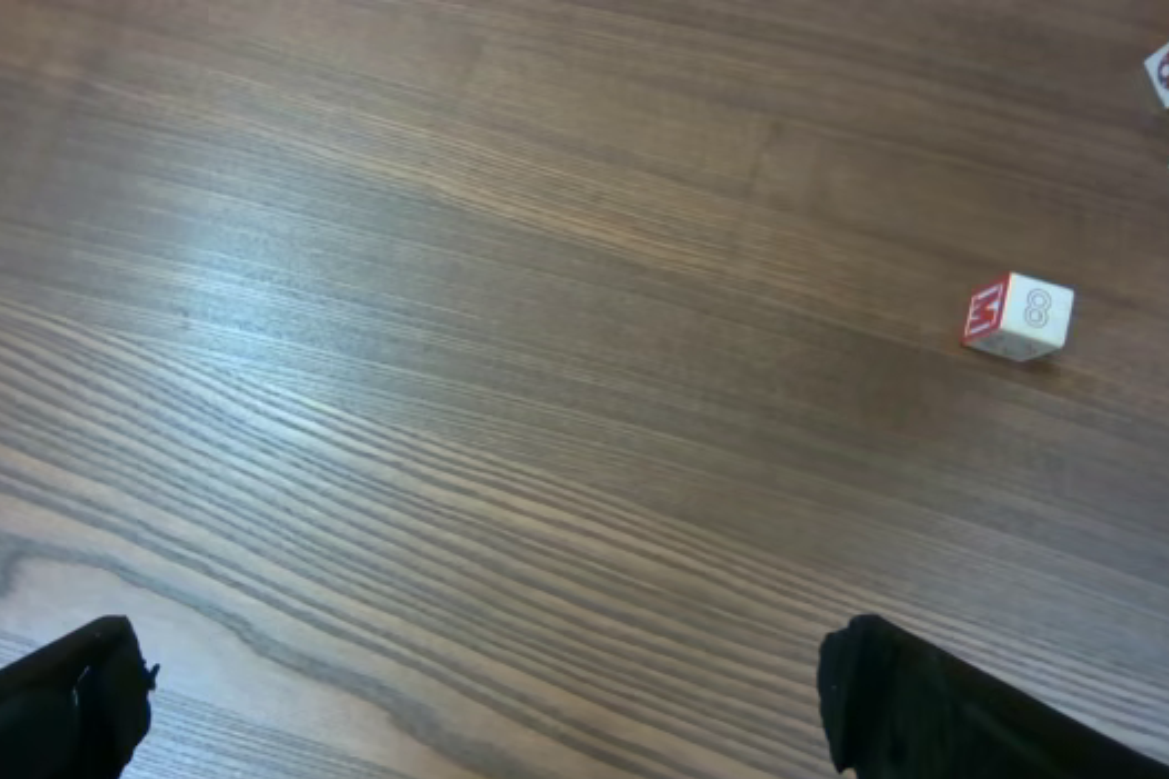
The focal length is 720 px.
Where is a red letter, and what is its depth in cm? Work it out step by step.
Position in the image: (1019, 316)
Edge pixels: (1008, 357), (1029, 275)
Apparent span = √((1029 - 1008)² + (357 - 275)²) = 85 px
Actual span ≈ 4.0 cm
Distance from the camera = focal length × actual span / apparent span = 720 × 4.0 / 85 = 33.9 cm
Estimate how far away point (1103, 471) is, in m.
0.35
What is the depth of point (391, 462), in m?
0.35
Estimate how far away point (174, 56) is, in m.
0.40
